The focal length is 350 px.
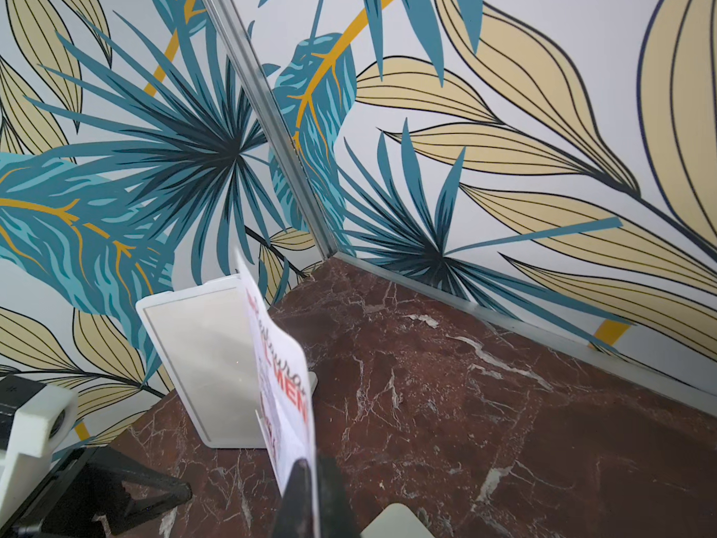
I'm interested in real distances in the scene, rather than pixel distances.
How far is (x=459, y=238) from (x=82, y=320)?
0.61 m

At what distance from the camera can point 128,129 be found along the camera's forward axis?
1.674 ft

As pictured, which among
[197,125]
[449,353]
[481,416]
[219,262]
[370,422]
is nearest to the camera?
[481,416]

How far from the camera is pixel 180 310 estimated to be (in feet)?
1.26

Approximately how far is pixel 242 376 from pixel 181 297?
113 millimetres

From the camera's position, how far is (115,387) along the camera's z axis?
58.2 cm

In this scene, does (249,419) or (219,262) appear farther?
(219,262)

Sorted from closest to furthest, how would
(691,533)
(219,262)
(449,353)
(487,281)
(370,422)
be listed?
(691,533) → (370,422) → (449,353) → (487,281) → (219,262)

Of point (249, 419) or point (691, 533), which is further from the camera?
point (249, 419)

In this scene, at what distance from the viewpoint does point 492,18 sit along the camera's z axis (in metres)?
0.32

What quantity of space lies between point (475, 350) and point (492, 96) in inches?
10.65

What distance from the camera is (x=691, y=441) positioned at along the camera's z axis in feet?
1.07

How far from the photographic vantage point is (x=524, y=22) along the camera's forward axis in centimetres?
30.3

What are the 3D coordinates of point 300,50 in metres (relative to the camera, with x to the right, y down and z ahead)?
(-0.088, -0.296, 0.504)

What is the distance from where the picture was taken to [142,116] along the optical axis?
1.705ft

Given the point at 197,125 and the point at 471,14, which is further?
the point at 197,125

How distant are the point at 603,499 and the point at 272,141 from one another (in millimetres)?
650

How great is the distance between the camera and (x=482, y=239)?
0.46 m

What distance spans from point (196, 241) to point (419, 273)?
410mm

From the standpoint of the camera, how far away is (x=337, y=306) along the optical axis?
61.5 centimetres

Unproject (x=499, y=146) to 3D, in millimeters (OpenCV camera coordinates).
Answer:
(139, -115, 379)

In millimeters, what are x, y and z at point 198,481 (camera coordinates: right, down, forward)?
(-213, 264, 431)

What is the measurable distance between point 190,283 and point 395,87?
475 mm
